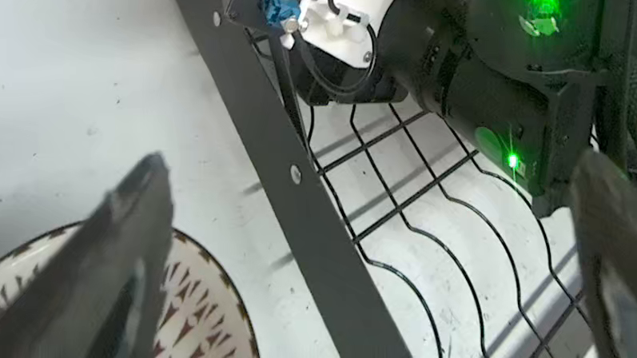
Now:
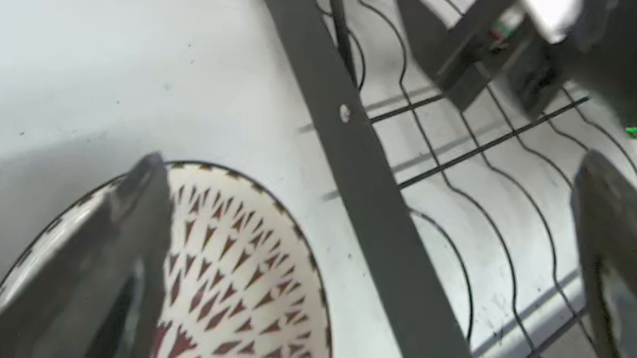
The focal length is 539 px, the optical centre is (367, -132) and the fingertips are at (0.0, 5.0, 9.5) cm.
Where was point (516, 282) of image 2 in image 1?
[483, 317]
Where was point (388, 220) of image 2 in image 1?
[344, 278]
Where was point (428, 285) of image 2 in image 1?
[390, 341]
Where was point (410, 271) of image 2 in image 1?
[368, 329]
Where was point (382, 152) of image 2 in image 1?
[335, 202]
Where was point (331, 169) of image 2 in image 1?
[282, 229]
